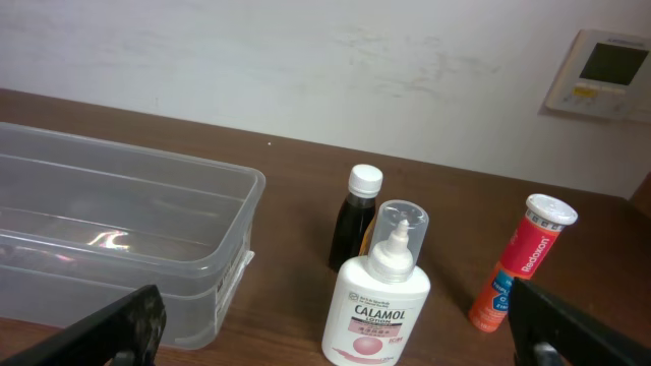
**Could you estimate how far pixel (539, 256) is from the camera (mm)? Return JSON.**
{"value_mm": 261}

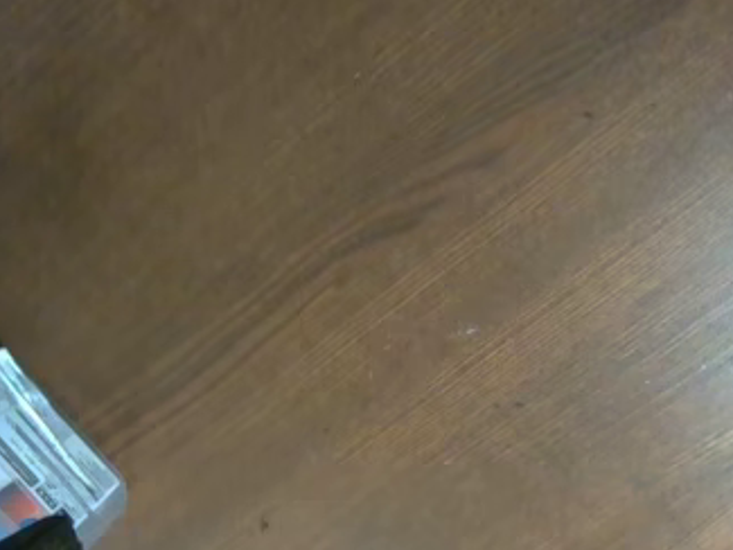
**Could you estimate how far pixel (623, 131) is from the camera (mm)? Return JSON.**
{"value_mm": 341}

